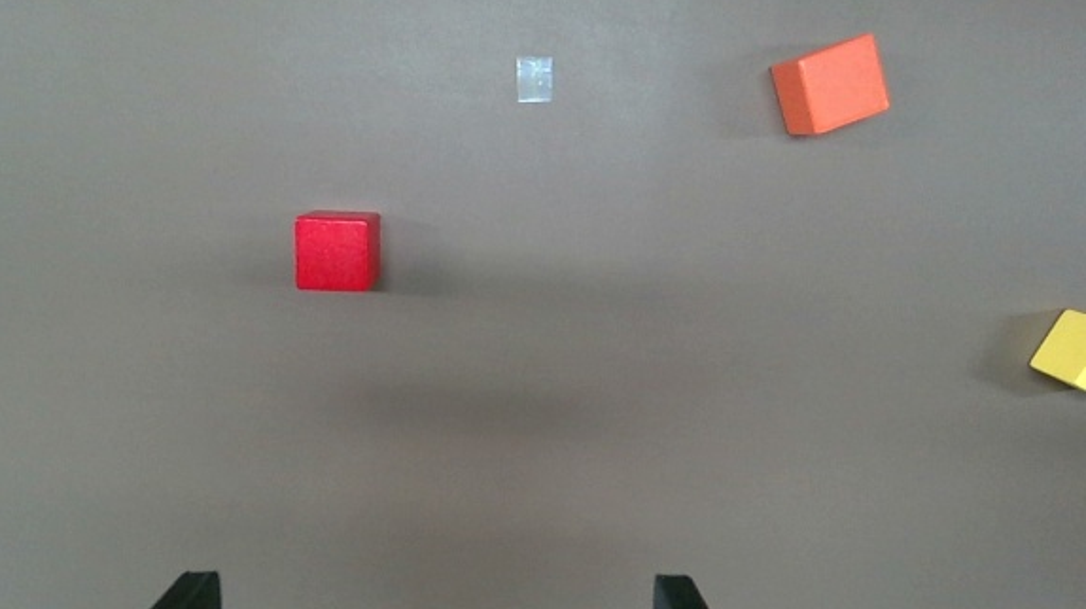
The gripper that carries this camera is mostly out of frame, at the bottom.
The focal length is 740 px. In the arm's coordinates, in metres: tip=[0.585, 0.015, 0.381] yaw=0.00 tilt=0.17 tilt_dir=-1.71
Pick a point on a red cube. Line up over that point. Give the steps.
Red cube: at (335, 241)
Going straight down, the gripper lands at: (484, 264)
Offset right in the picture ≈ -0.098 m
Offset up in the picture ≈ 0.028 m
Picture right, in the arm's axes = (cos(yaw), sin(yaw)) = (cos(0.00), sin(0.00)) = (1.000, 0.000)
Picture up, in the arm's axes = (-sin(yaw), cos(yaw)) = (0.000, 1.000)
Move = offset right * picture right + offset up * picture up = -0.098 * (1.000, 0.000) + 0.028 * (0.000, 1.000) = (-0.098, 0.028) m
New position = tip + move = (0.585, 0.015) + (-0.098, 0.028) = (0.487, 0.043) m
Length of the move = sqrt((-0.098)^2 + 0.028^2) = 0.102 m
Lined up before the move (within 0.02 m)? 0.102 >= 0.02, so no
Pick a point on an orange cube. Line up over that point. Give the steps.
Orange cube: at (831, 87)
Going straight down, the gripper lands at: (484, 264)
Offset right in the picture ≈ 0.225 m
Offset up in the picture ≈ 0.120 m
Picture right, in the arm's axes = (cos(yaw), sin(yaw)) = (cos(0.00), sin(0.00)) = (1.000, 0.000)
Picture up, in the arm's axes = (-sin(yaw), cos(yaw)) = (0.000, 1.000)
Move = offset right * picture right + offset up * picture up = 0.225 * (1.000, 0.000) + 0.120 * (0.000, 1.000) = (0.225, 0.120) m
New position = tip + move = (0.585, 0.015) + (0.225, 0.120) = (0.810, 0.135) m
Length of the move = sqrt(0.225^2 + 0.120^2) = 0.255 m
Lined up before the move (within 0.02 m)? 0.255 >= 0.02, so no
